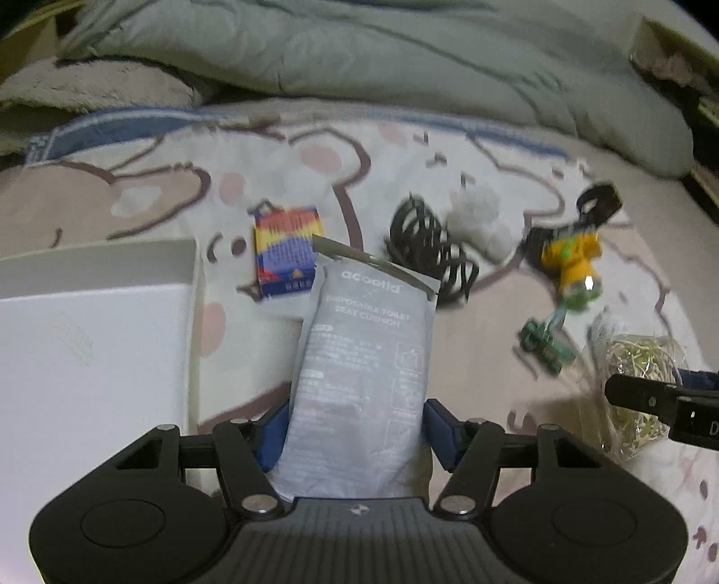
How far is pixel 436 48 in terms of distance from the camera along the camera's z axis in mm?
469

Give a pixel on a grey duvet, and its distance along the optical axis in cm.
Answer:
(360, 68), 45.2 cm

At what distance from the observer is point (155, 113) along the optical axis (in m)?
0.34

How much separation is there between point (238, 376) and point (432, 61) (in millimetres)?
633

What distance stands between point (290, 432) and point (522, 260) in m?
0.30

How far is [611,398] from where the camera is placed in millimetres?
158

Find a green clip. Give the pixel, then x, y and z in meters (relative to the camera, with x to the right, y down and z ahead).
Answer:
[544, 342], at (0.152, 0.011, 0.245)

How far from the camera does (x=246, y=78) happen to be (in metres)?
0.42

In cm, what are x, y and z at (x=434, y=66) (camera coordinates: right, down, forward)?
(14.1, -49.0, 47.6)

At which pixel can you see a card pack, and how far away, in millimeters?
[286, 252], 264 millimeters

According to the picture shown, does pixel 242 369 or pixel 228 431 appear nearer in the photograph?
pixel 228 431

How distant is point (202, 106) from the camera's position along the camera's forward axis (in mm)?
459

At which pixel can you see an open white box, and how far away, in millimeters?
(90, 360), 193 millimeters

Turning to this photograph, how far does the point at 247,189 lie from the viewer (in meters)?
0.32

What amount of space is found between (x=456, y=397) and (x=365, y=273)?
11.9cm

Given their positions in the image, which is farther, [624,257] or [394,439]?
[624,257]

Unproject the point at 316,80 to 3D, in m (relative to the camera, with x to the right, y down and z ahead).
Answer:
(-0.073, -0.422, 0.454)

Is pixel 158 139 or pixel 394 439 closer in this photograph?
pixel 394 439

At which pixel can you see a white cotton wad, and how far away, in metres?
(481, 225), 0.305 metres

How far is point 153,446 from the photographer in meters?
0.08

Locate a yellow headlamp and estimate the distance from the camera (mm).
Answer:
(571,261), 287 mm

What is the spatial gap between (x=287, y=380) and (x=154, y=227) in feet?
0.70

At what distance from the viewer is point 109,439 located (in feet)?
0.56
